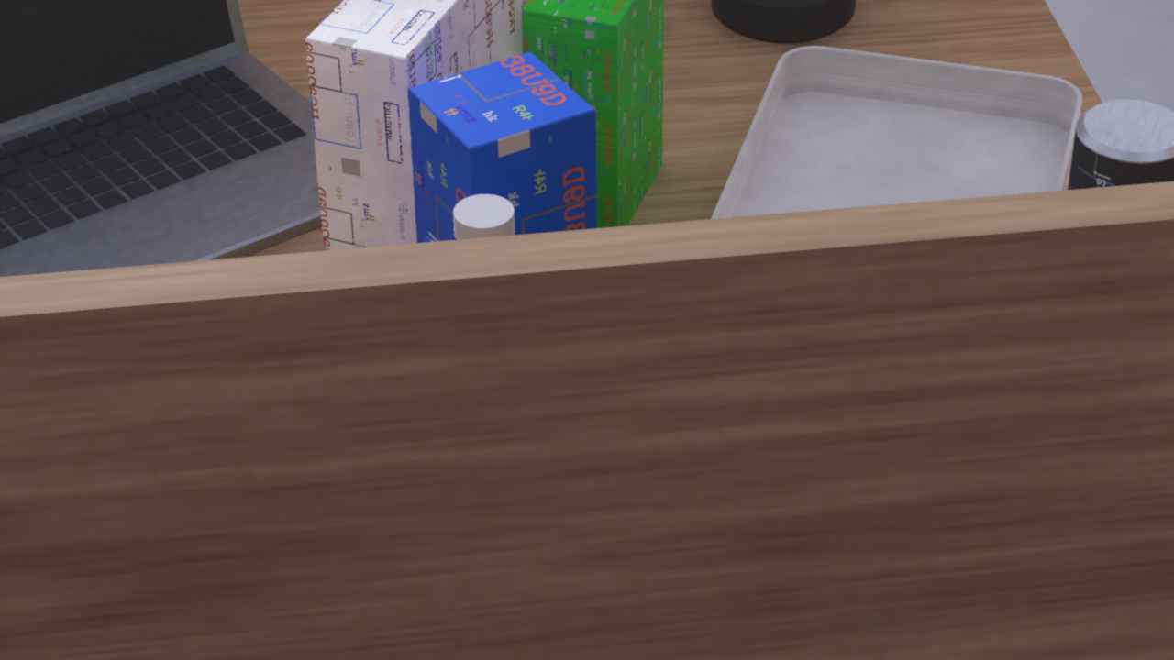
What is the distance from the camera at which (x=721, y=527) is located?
792 mm

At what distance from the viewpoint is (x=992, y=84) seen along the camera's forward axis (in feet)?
5.460

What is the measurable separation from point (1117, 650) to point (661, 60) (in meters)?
0.798

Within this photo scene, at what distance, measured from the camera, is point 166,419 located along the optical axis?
0.738m

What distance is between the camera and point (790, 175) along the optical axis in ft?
5.318

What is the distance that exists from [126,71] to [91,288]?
1.000 meters

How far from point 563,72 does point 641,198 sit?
0.130 metres

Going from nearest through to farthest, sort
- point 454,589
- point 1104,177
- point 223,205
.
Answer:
point 454,589 → point 1104,177 → point 223,205

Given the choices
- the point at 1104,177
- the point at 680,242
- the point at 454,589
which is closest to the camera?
the point at 680,242

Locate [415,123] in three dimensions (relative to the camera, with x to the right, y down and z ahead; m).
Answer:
(-0.090, -0.109, 1.311)

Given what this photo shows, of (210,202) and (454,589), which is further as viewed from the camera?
(210,202)

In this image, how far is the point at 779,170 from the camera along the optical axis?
5.332 ft

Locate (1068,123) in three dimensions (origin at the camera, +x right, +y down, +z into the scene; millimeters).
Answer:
(321, -138, 1656)

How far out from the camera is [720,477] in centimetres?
77.9

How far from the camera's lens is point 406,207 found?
1.404 meters

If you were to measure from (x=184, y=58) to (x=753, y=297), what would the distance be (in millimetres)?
1043

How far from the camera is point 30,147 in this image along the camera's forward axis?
1.639 m

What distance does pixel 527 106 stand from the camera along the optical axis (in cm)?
128.9

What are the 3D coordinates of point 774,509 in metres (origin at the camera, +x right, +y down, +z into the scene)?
(0.060, 0.057, 0.790)

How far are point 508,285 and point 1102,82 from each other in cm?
251.4

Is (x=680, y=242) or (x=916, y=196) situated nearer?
(x=680, y=242)

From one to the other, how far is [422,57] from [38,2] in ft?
1.287
